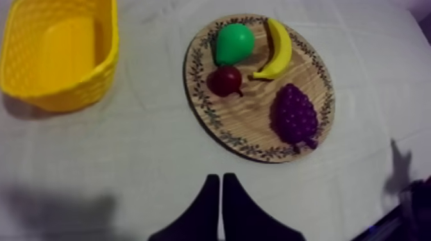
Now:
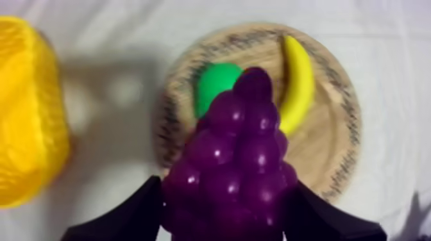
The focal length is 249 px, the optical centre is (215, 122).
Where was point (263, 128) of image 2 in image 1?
moved
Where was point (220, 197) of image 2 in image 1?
moved
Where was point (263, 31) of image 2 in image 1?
[253, 18]
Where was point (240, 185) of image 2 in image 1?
moved
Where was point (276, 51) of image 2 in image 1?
[263, 29]
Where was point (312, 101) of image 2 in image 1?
[292, 60]
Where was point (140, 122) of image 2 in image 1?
[173, 64]
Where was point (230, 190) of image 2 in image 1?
moved
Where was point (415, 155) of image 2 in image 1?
[382, 108]
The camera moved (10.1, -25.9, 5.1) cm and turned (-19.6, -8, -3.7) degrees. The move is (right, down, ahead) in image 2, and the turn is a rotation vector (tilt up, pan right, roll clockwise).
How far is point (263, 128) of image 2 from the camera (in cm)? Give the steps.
Match in image 1: it moved, so can't triangulate
Depth by eye ~ 10.6 cm
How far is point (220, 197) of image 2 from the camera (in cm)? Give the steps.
Match in image 1: it moved, so can't triangulate
Depth by eye ~ 10.1 cm
